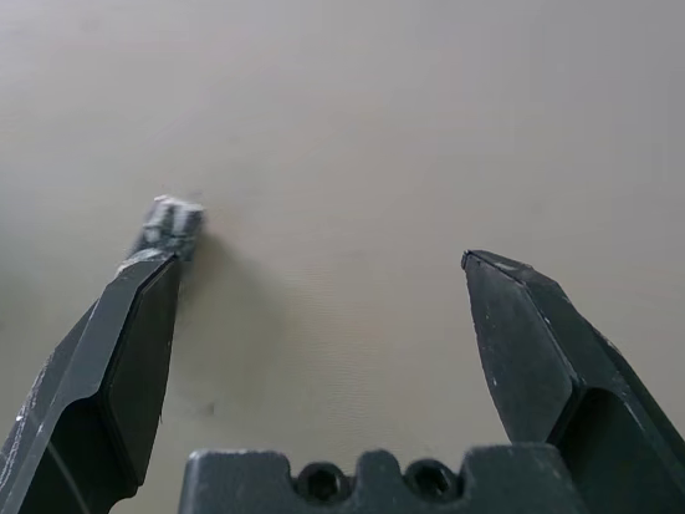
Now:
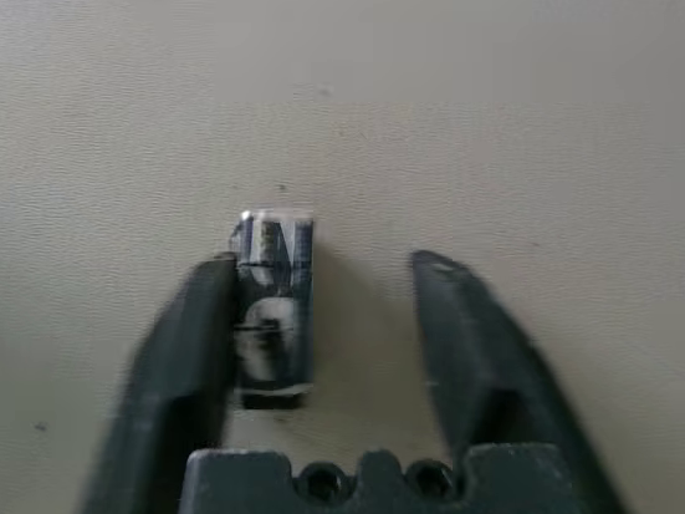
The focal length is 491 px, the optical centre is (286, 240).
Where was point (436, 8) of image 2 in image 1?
[312, 90]
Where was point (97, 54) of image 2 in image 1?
[91, 87]
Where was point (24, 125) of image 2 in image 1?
[34, 122]
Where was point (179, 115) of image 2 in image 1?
[135, 130]
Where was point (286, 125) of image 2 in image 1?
[202, 146]
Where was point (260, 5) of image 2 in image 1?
[201, 74]
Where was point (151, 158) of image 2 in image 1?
[111, 153]
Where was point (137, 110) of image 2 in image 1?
[109, 123]
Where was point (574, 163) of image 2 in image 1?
[383, 194]
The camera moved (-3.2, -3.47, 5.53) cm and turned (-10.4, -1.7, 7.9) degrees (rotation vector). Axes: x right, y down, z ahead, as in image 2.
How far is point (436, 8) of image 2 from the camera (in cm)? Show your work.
Same point in image 1: (312, 90)
Lens distortion: small
With the camera's turn undone = (312, 90) rotated by (10.4, 1.7, -7.9) degrees = (300, -18)
Parallax in x = 300 − 436 = -136 px
Pixels from centre = 300 − 286 = 14 px
Depth = (focal length × move right − pixels from centre × move ahead) / parallax = (491 × (-3.2) − 14 × 5.53) / (-136) = (-1571.2 − 77.42) / (-136) = -1648.62 / (-136) = 12.1 cm
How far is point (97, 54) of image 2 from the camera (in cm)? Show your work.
Same point in image 1: (91, 87)
Lens distortion: small
With the camera's turn undone = (91, 87) rotated by (10.4, 1.7, -7.9) degrees = (68, 15)
Parallax in y = 15 − 54 = -39 px
Pixels from centre = 15 − 240 = -225 px
Depth = (focal length × move down − pixels from centre × move ahead) / parallax = (491 × (-3.47) − (-225) × 5.53) / (-39) = (-1703.77 − (-1244.25)) / (-39) = -459.52 / (-39) = 11.8 cm
